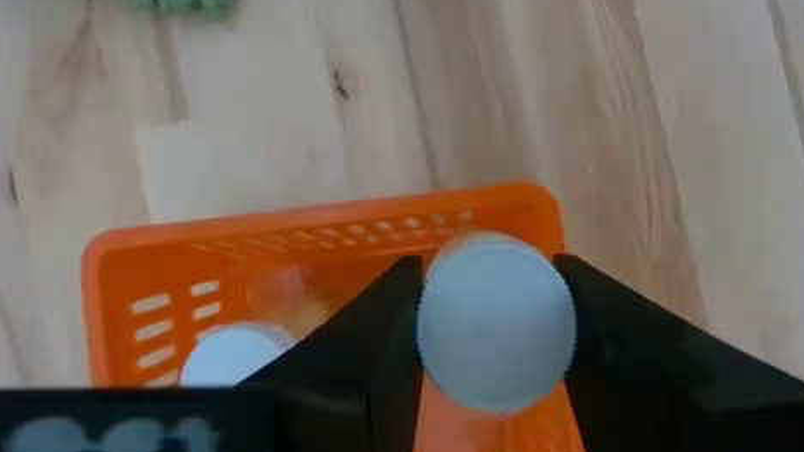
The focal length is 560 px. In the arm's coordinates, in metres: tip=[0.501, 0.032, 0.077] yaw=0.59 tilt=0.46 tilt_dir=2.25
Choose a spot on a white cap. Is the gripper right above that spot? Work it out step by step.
White cap: pixel (496, 321)
Going straight down, the gripper lands at: (495, 282)
Offset right in the image ≈ -0.001 m
Offset up in the image ≈ -0.004 m
Image right, in the arm's axes = (cos(yaw), sin(yaw)) = (cos(0.59), sin(0.59)) = (0.831, 0.556)
Image up, in the arm's axes = (-sin(yaw), cos(yaw)) = (-0.556, 0.831)
Move = offset right × image right + offset up × image up = -0.001 × (0.831, 0.556) + (-0.004) × (-0.556, 0.831) = (0.001, -0.004) m
New position = tip + move = (0.501, 0.032) + (0.001, -0.004) = (0.502, 0.028) m
Length of the move = √(0.001² + (-0.004)²) = 0.004 m
Lined up (within 0.02 m)? 0.004 < 0.02, so yes
